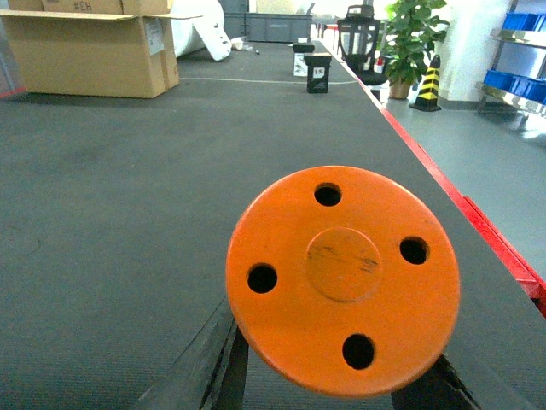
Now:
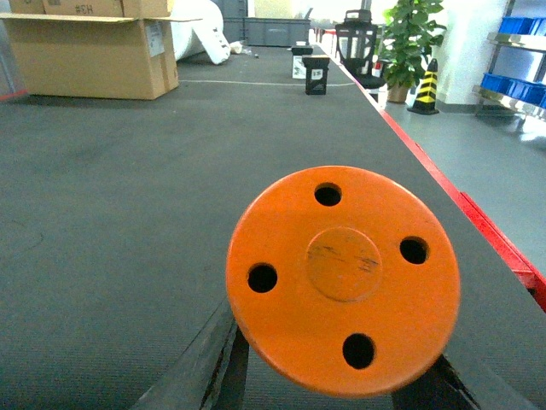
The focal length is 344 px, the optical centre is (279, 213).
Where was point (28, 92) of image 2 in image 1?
[27, 90]
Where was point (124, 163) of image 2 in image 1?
[124, 165]
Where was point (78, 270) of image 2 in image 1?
[75, 278]
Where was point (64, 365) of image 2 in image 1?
[61, 378]
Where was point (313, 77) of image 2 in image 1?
[315, 75]
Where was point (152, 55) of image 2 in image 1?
[152, 53]
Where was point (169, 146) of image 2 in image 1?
[169, 147]
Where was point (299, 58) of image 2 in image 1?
[301, 56]
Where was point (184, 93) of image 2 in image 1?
[185, 91]
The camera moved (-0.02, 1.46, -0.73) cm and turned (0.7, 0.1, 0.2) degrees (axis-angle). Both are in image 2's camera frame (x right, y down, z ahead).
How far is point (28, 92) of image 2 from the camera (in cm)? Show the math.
In image 1: (27, 90)
Lens distortion: small
With the camera's turn undone = (27, 90) rotated by (-0.7, -0.1, -0.2) degrees = (27, 95)
Shift in y = 95 - 92 = 3 px, too small to triangulate
Estimated depth: about 117.5 cm
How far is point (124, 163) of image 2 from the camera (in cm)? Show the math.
In image 1: (124, 165)
Lens distortion: small
With the camera's turn undone = (124, 165) rotated by (-0.7, -0.1, -0.2) degrees = (123, 170)
Shift in y = 170 - 163 = 7 px, too small to triangulate
Estimated depth: about 71.3 cm
